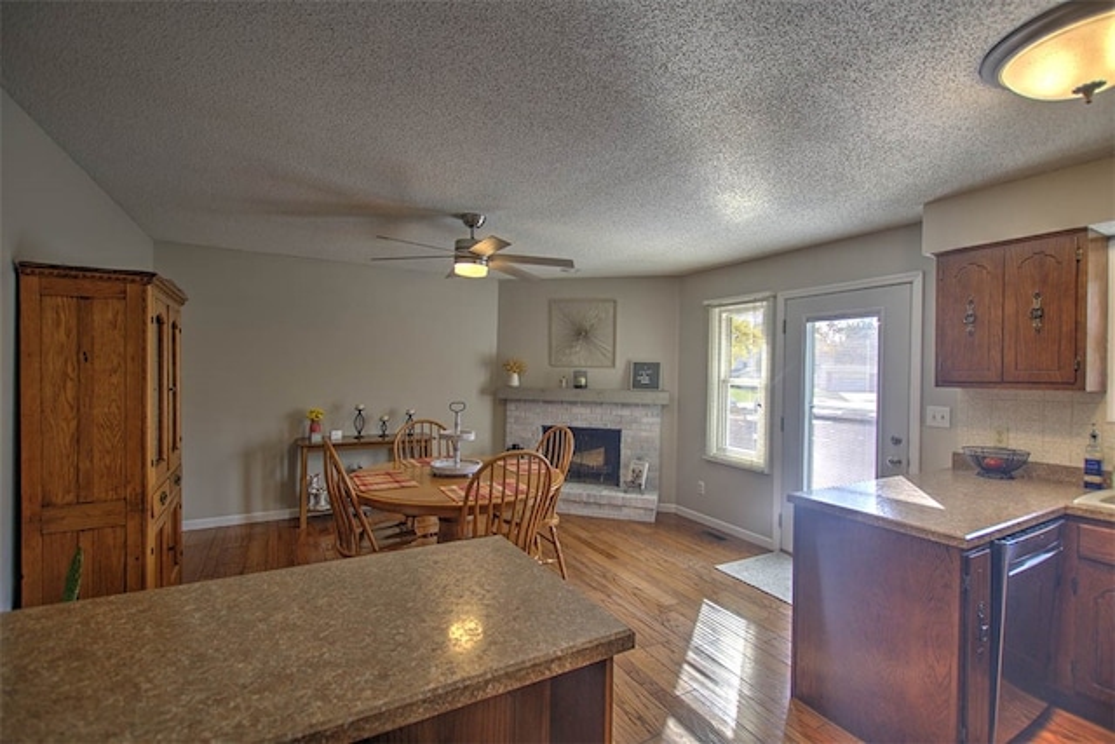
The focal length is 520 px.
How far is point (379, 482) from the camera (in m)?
2.910
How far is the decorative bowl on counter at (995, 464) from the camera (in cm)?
258.2
